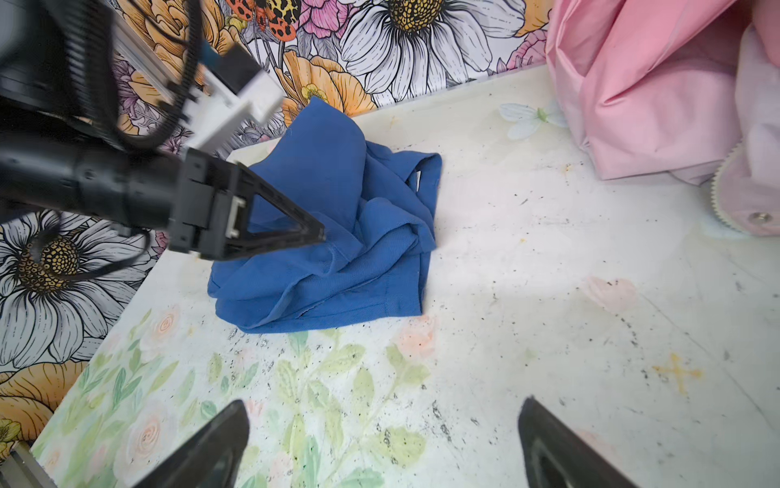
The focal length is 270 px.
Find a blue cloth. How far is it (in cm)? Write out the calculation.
Pixel: (367, 188)
Opposite edges: (301, 329), (373, 143)
Span in pixels = √((373 − 301)² + (329 − 143)²) = 199 px
Actual span ≈ 29.0 cm
Distance = focal length × actual span ÷ span in pixels = 270 × 29.0 ÷ 199 = 39.3 cm
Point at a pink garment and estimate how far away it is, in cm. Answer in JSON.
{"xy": [643, 58], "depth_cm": 20.9}
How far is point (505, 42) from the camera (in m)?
0.451
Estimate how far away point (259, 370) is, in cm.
35.3
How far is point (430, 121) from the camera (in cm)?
46.8
